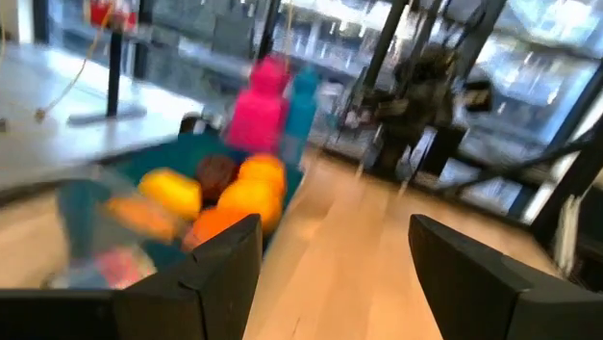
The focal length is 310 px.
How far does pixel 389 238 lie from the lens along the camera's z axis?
0.54 metres

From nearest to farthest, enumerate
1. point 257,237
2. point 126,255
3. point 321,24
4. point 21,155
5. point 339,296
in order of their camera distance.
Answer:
point 257,237 → point 126,255 → point 339,296 → point 21,155 → point 321,24

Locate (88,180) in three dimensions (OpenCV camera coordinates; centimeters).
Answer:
(-18.6, 0.9, 27.1)

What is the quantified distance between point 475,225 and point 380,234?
0.31m

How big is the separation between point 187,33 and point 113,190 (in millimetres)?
3859

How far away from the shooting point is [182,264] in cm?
7.0

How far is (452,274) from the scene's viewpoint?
0.08 meters

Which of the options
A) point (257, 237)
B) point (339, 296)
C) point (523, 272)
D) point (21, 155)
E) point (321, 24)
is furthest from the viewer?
point (321, 24)

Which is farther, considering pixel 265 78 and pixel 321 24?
pixel 321 24

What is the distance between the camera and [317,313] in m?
0.34

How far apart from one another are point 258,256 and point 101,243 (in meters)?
0.23

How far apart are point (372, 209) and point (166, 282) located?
581mm

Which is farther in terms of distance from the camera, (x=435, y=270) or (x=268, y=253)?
(x=268, y=253)

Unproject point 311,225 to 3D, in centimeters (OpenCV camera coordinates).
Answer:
(1.6, 9.1, 50.6)

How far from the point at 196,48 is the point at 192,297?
13.235 ft

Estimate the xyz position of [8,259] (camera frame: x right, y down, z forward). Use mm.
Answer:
(-245, 75, 259)

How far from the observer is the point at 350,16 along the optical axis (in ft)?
9.63

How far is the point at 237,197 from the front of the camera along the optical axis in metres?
0.37

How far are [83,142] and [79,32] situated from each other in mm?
1990

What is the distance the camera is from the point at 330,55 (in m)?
3.11

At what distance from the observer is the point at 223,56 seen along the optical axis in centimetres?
357.4

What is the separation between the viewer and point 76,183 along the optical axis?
0.27 m
